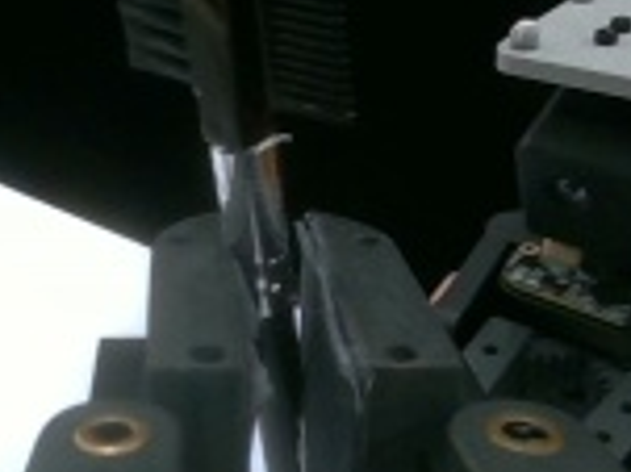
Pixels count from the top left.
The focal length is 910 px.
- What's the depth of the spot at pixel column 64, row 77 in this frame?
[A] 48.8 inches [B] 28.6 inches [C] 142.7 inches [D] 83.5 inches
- A
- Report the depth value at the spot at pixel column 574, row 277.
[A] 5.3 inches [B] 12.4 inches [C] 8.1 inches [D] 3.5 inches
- C
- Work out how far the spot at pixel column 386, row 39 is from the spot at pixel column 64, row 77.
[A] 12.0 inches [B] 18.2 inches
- B
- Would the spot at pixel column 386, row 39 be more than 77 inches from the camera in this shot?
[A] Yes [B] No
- B
